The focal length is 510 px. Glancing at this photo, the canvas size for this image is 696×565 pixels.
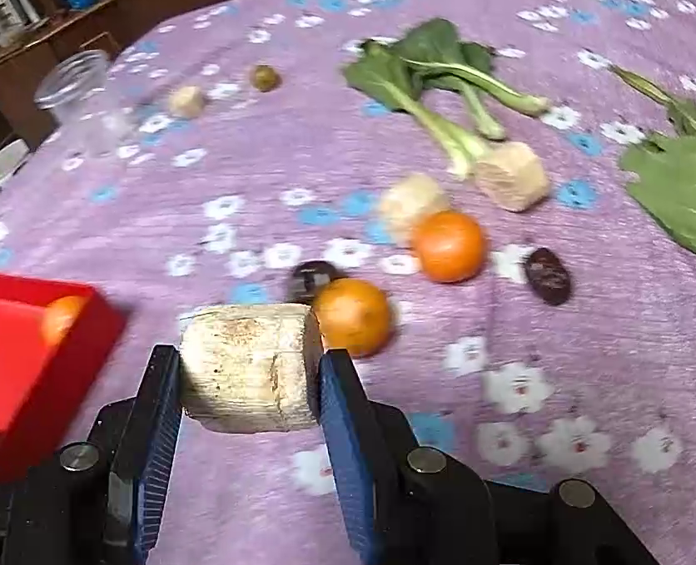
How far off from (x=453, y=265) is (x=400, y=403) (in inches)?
2.53

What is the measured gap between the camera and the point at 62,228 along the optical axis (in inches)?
14.41

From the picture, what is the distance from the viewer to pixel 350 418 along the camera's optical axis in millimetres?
97

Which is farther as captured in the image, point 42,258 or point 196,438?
point 42,258

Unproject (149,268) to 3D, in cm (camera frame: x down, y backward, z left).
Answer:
(-0.8, -30.6, 12.5)

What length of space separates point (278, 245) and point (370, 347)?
0.10 m

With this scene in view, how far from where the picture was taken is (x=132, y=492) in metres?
0.07

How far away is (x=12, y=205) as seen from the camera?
0.42 metres

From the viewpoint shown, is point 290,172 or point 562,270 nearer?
point 562,270

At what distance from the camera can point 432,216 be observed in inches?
9.28

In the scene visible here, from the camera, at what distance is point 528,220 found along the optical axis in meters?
0.25

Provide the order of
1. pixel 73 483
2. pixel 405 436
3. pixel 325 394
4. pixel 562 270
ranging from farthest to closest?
pixel 562 270, pixel 325 394, pixel 405 436, pixel 73 483

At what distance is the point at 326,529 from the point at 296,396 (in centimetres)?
9.4

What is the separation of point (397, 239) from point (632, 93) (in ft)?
0.67

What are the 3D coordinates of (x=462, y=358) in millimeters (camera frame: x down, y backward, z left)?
(33, -214, -50)

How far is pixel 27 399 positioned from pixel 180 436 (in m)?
0.08

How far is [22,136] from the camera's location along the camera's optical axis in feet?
5.02

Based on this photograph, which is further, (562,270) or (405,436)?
(562,270)

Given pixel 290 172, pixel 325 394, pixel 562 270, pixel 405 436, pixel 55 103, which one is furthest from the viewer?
pixel 55 103

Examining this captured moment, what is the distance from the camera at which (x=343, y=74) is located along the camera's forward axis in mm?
382

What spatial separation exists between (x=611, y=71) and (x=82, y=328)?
1.262 feet

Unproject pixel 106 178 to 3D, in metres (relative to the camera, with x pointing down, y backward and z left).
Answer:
(-0.088, -0.398, 0.207)

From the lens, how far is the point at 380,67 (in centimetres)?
35.3
